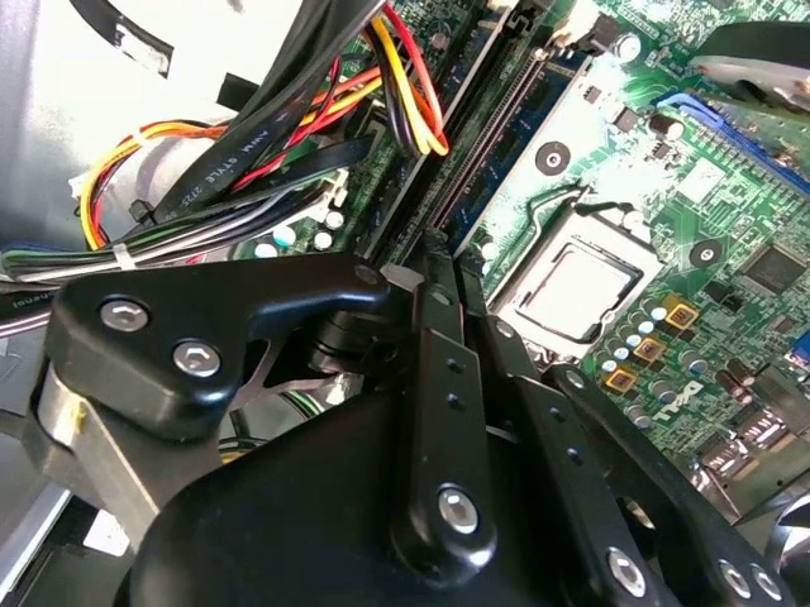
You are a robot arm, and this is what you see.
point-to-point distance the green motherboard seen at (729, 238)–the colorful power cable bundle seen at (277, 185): 16.7 cm
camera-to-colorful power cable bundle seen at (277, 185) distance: 11.8 cm
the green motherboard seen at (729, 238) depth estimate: 18.7 cm
